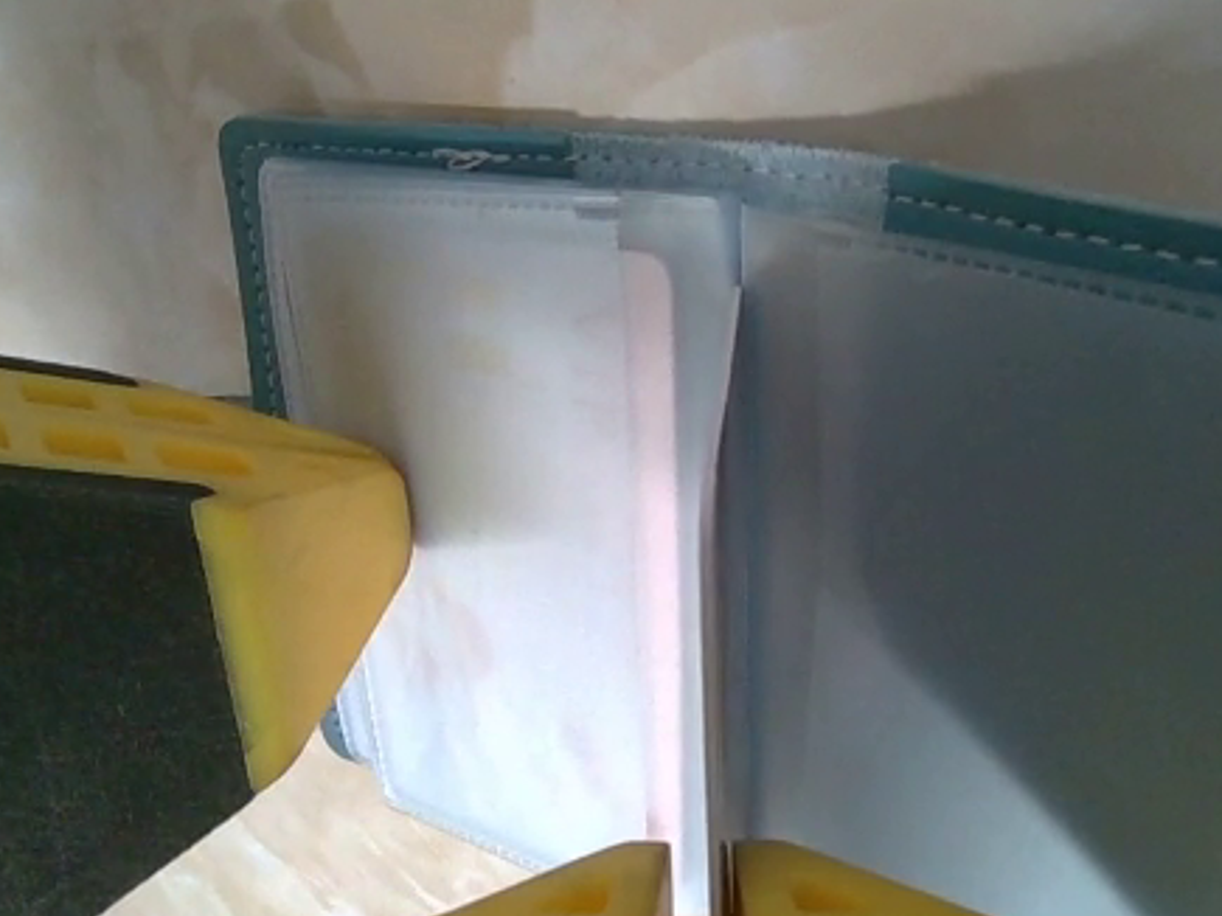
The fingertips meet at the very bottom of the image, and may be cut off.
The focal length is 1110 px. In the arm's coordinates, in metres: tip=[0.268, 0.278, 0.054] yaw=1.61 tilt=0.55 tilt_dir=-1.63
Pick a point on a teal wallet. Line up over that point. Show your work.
Teal wallet: pixel (1094, 568)
Spot straight below the gripper: (872, 689)
Error right in the image ≈ 0.021 m
Error up in the image ≈ 0.020 m
Image right, in the arm's axes = (cos(yaw), sin(yaw)) = (cos(1.61), sin(1.61)) = (-0.039, 0.999)
Image up, in the arm's axes = (-sin(yaw), cos(yaw)) = (-0.999, -0.039)
Move = error right × image right + error up × image up = 0.021 × (-0.039, 0.999) + 0.020 × (-0.999, -0.039) = (-0.021, 0.020) m
New position = tip + move = (0.268, 0.278) + (-0.021, 0.020) = (0.247, 0.298) m
Length of the move = √((-0.021)² + 0.020²) = 0.029 m
Lined up before the move (within 0.02 m)? 0.029 ≥ 0.02, so no
